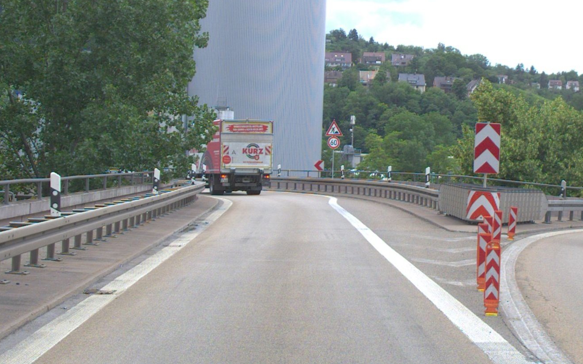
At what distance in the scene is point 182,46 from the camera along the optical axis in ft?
149

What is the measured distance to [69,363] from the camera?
36.9 feet

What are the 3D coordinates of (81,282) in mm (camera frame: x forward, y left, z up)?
(17717, 2439, -1164)

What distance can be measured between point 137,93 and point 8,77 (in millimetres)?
4393

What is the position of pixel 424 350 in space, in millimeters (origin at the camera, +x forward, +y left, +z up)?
(12473, -1085, -1371)

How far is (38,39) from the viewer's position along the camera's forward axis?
169 ft

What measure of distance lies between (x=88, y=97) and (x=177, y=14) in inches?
139

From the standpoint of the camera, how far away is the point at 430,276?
20.8m

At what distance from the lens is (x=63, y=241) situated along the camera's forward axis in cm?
1857

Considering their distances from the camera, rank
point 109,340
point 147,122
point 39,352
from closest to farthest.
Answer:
point 39,352
point 109,340
point 147,122

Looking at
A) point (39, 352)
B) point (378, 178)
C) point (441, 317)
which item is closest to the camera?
point (39, 352)

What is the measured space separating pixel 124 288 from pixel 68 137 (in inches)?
1085

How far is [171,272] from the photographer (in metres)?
20.6

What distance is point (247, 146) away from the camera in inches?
2785

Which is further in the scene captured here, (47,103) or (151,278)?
(47,103)

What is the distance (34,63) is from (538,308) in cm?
3156

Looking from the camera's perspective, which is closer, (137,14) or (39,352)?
(39,352)

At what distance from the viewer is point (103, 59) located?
45099mm

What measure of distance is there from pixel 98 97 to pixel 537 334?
32031mm

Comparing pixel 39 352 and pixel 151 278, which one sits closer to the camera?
pixel 39 352

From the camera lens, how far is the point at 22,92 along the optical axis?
4381cm

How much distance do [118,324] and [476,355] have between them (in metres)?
3.60

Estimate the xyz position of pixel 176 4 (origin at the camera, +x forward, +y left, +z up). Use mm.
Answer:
(44642, 3369, 5154)
